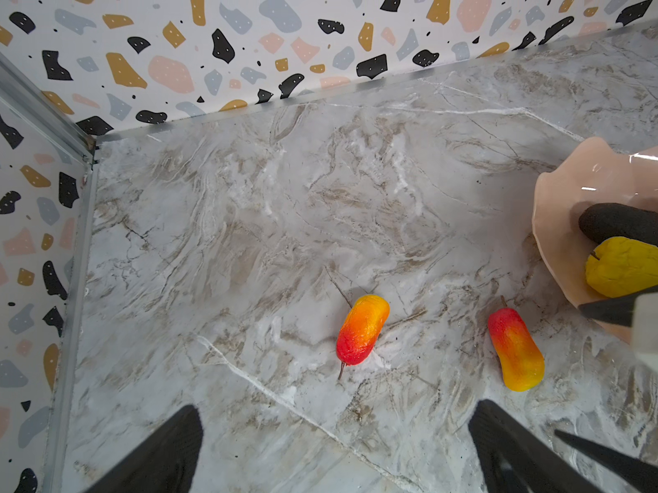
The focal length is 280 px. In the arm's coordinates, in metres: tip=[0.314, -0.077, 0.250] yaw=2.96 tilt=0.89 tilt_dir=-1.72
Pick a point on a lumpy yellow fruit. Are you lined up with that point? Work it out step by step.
Lumpy yellow fruit: at (629, 266)
Going straight down, the gripper lands at: (343, 405)
Gap right in the picture: about 0.309 m
Gap up in the picture: about 0.123 m
Picture right, in the arm's axes = (cos(yaw), sin(yaw)) = (cos(2.96), sin(2.96)) = (-0.984, 0.181)
Picture up, in the arm's axes = (-sin(yaw), cos(yaw)) = (-0.181, -0.984)
Move = gap right * picture right + gap up * picture up = 0.309 * (-0.984, 0.181) + 0.123 * (-0.181, -0.984) = (-0.326, -0.065) m
New position = tip + move = (0.314, -0.077) + (-0.326, -0.065) = (-0.012, -0.142) m
Distance to move = sqrt((-0.326)^2 + (-0.065)^2) = 0.332 m
Lined up (within 0.02 m)? 0.332 >= 0.02, so no
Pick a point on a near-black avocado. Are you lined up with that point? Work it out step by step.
Near-black avocado: at (627, 226)
Going straight down, the gripper lands at: (343, 405)
Gap right in the picture: about 0.333 m
Gap up in the picture: about 0.172 m
Picture right, in the arm's axes = (cos(yaw), sin(yaw)) = (cos(2.96), sin(2.96)) = (-0.984, 0.181)
Picture up, in the arm's axes = (-sin(yaw), cos(yaw)) = (-0.181, -0.984)
Move = gap right * picture right + gap up * picture up = 0.333 * (-0.984, 0.181) + 0.172 * (-0.181, -0.984) = (-0.359, -0.109) m
New position = tip + move = (0.314, -0.077) + (-0.359, -0.109) = (-0.045, -0.186) m
Distance to move = sqrt((-0.359)^2 + (-0.109)^2) = 0.375 m
Lined up (within 0.02 m)? 0.375 >= 0.02, so no
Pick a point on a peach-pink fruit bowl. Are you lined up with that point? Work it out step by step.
Peach-pink fruit bowl: at (567, 173)
Going straight down, the gripper lands at: (343, 405)
Gap right in the picture: about 0.288 m
Gap up in the picture: about 0.244 m
Picture right, in the arm's axes = (cos(yaw), sin(yaw)) = (cos(2.96), sin(2.96)) = (-0.984, 0.181)
Picture up, in the arm's axes = (-sin(yaw), cos(yaw)) = (-0.181, -0.984)
Move = gap right * picture right + gap up * picture up = 0.288 * (-0.984, 0.181) + 0.244 * (-0.181, -0.984) = (-0.328, -0.188) m
New position = tip + move = (0.314, -0.077) + (-0.328, -0.188) = (-0.014, -0.265) m
Distance to move = sqrt((-0.328)^2 + (-0.188)^2) = 0.378 m
Lined up (within 0.02 m)? 0.378 >= 0.02, so no
